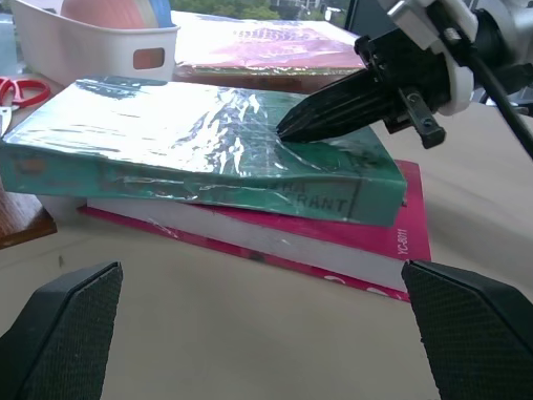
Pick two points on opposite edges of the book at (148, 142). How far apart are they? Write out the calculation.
True span ≈ 22.7 cm
Endpoints: (12, 130), (394, 164)
Span in the image = √((394 - 12)² + (164 - 130)²) = 384 px
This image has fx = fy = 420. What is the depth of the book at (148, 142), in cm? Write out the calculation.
Depth = focal length · true span / span in the image = 420 · 22.7 / 384 = 24.8 cm
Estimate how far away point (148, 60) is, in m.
0.42
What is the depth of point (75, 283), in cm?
8.1
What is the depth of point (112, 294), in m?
0.10
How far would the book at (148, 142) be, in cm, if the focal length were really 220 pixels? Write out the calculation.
Depth = focal length · true span / span in the image = 220 · 22.7 / 384 = 13.0 cm
